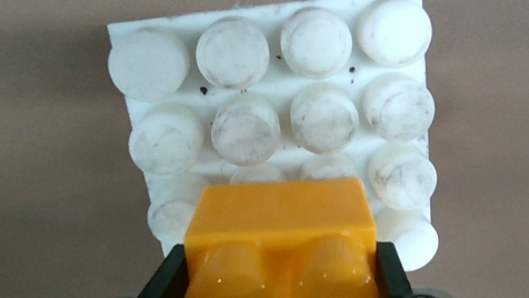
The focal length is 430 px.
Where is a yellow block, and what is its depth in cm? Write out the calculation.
Position in the image: (285, 246)
Endpoints: (189, 267), (373, 258)
Size in the image = sqrt((373 - 189)**2 + (267 - 258)**2) = 184 px
Actual size ~ 5.8 cm
Distance from the camera = focal length * actual size / size in the image = 430 * 5.8 / 184 = 13.6 cm
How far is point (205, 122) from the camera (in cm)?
17.9
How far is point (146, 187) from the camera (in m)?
0.194
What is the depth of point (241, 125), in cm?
16.7
